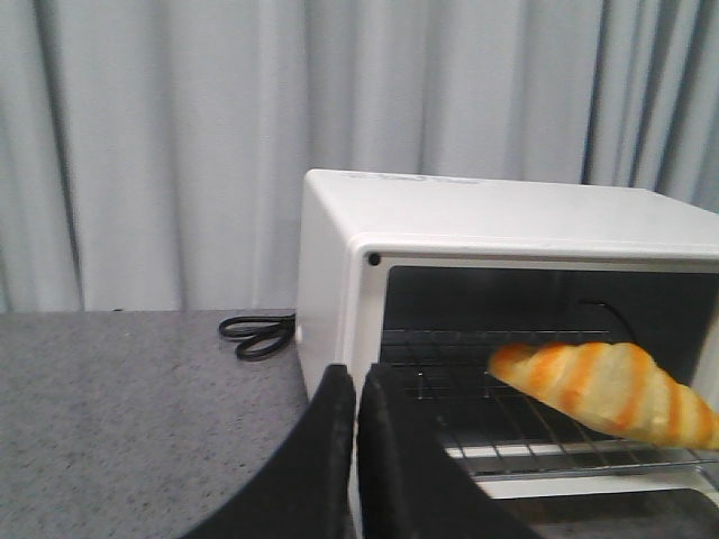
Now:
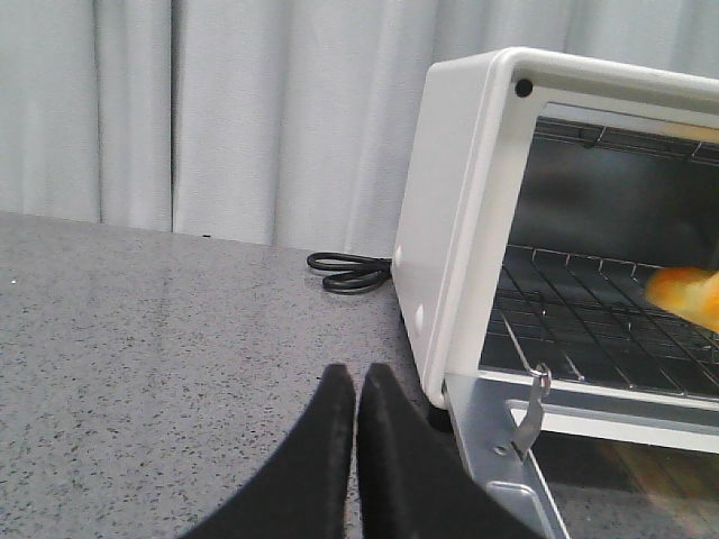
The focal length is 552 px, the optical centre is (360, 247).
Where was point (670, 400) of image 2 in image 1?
[513, 451]
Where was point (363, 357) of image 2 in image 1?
[278, 434]
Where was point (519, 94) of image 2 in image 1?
[371, 264]
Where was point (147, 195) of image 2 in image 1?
[52, 282]
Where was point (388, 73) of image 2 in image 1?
[273, 148]
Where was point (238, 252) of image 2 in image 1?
[151, 325]
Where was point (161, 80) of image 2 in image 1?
[51, 176]
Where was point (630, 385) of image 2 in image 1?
[487, 437]
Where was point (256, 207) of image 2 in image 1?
[163, 278]
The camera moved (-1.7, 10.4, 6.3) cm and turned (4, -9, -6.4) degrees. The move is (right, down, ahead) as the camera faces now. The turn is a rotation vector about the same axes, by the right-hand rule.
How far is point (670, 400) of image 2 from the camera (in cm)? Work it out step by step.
In image 1: (513, 451)
Lens distortion: small
Without the rotation = (513, 451) rotated by (-4, 9, 6.4) degrees = (589, 532)
Parallax in y = 532 - 400 = 132 px
Pixels from centre = 532 - 247 = 285 px
Depth = (focal length × move down - pixels from centre × move ahead) / parallax = (552 × 10.4 - 285 × 6.3) / 132 = (5740.8 - 1795.5) / 132 = 3945.3 / 132 = 29.9 cm
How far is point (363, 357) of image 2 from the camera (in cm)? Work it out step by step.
In image 1: (278, 434)
Lens distortion: small
Without the rotation = (278, 434) rotated by (-4, 9, 6.4) degrees = (341, 469)
Parallax in y = 469 - 357 = 112 px
Pixels from centre = 469 - 247 = 222 px
Depth = (focal length × move down - pixels from centre × move ahead) / parallax = (552 × 10.4 - 222 × 6.3) / 112 = (5740.8 - 1398.6) / 112 = 4342.2 / 112 = 38.8 cm
